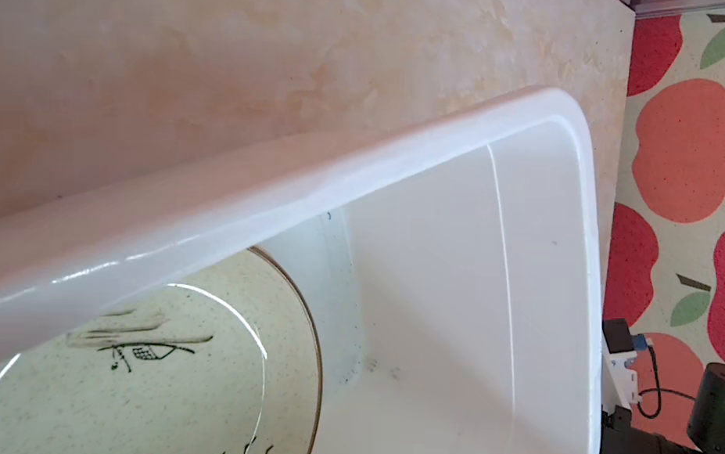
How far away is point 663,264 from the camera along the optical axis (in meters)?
0.720

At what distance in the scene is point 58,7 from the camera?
25.2 cm

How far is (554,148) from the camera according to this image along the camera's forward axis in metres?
0.248

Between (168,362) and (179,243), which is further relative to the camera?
(168,362)

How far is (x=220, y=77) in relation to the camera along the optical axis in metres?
0.306

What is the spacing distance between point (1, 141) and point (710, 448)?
1.589 feet

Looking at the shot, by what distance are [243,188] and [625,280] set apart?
768 millimetres

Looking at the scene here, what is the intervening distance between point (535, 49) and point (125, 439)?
0.464m

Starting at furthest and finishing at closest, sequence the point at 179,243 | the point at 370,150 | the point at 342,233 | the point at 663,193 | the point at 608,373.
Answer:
the point at 663,193, the point at 608,373, the point at 342,233, the point at 370,150, the point at 179,243

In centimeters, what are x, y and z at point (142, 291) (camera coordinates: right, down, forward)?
(-4.5, 1.2, 11.6)

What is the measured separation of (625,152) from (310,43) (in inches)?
23.58

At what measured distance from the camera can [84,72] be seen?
263 millimetres

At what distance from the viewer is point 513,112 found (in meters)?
0.194

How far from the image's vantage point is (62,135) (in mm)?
261

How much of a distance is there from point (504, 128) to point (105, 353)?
203mm

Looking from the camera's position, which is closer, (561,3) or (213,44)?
(213,44)

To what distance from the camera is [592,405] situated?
0.294 metres

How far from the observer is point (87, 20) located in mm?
260

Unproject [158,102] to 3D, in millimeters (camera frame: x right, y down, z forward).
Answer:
(-105, -62, 287)

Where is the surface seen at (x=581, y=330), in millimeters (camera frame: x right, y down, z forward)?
(125, 54, 288)

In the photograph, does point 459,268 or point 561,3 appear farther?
point 561,3

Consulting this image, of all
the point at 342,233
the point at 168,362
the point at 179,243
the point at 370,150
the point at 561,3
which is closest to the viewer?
the point at 179,243
